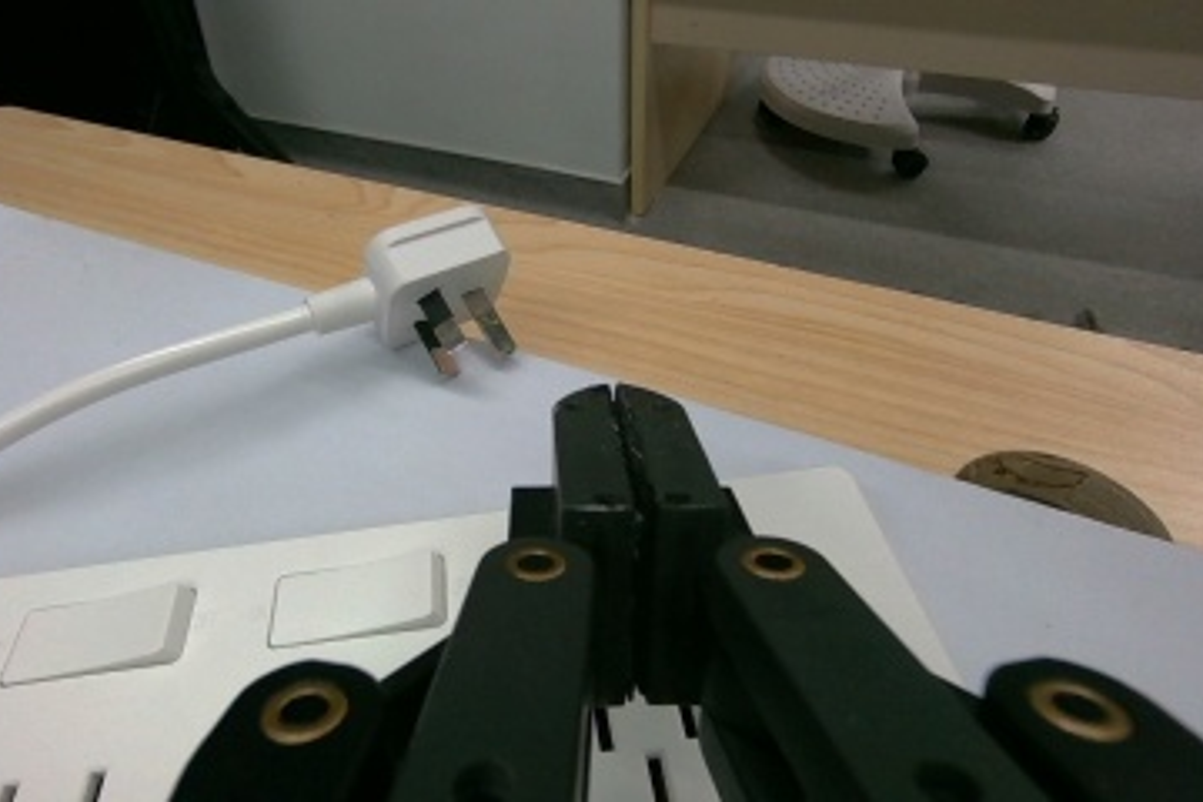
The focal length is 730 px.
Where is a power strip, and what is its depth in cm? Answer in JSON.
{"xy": [41, 686], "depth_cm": 11.5}
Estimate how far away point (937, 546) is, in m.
0.152
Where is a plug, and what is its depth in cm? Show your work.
Position in the image: (436, 258)
Edge pixels: (388, 229), (444, 372)
Span in pixels = √((444 − 388)² + (372 − 229)²) = 154 px
Actual span ≈ 3.9 cm
Distance from the camera = focal length × actual span / span in pixels = 730 × 3.9 / 154 = 18.5 cm
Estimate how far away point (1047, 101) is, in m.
1.474
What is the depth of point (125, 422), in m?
0.193
